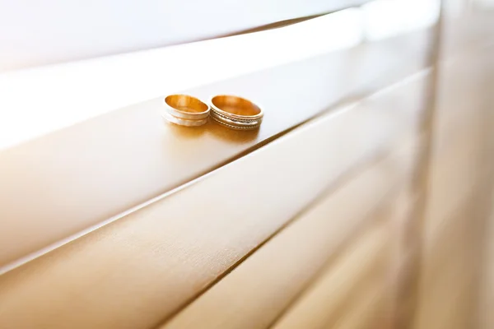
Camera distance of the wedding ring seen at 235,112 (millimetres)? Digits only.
281
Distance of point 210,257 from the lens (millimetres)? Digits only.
228
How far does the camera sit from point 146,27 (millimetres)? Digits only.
244
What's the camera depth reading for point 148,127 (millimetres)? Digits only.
256
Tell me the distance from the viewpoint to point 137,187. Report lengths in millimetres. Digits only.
229
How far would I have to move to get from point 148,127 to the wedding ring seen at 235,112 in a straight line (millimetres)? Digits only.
42
